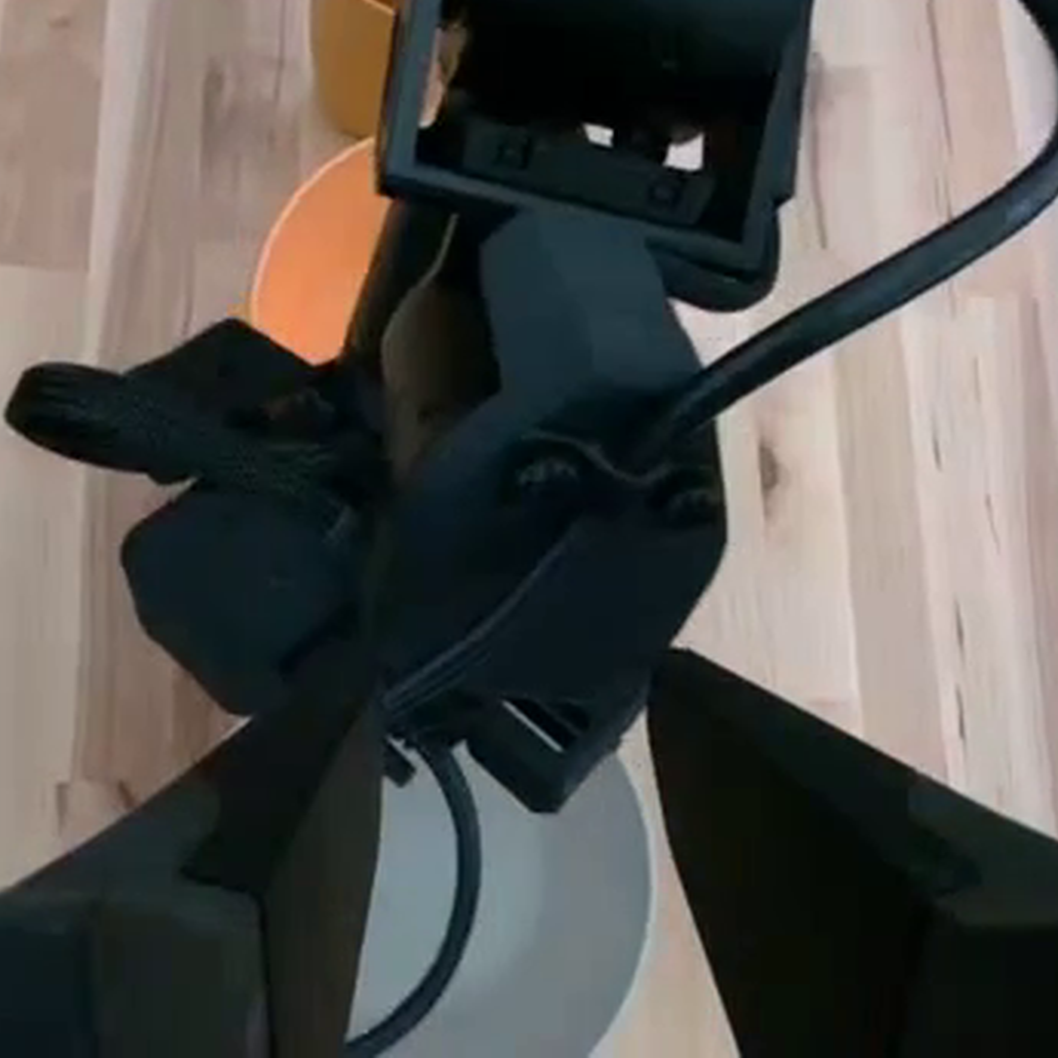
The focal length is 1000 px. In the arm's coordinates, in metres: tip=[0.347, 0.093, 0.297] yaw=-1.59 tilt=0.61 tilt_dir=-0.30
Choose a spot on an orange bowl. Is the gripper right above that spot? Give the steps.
Orange bowl: pixel (311, 271)
Spot straight below the gripper: (307, 723)
Offset right in the picture ≈ -0.007 m
Offset up in the picture ≈ 0.178 m
Picture right, in the arm's axes = (cos(yaw), sin(yaw)) = (cos(-1.59), sin(-1.59)) = (-0.019, -1.000)
Picture up, in the arm's axes = (-sin(yaw), cos(yaw)) = (1.000, -0.019)
Move = offset right × picture right + offset up × picture up = -0.007 × (-0.019, -1.000) + 0.178 × (1.000, -0.019) = (0.178, 0.004) m
Target = tip + move = (0.347, 0.093) + (0.178, 0.004) = (0.525, 0.097) m
Distance to move = √(0.178² + 0.004²) = 0.178 m
Lined up (within 0.02 m)? 0.178 ≥ 0.02, so no
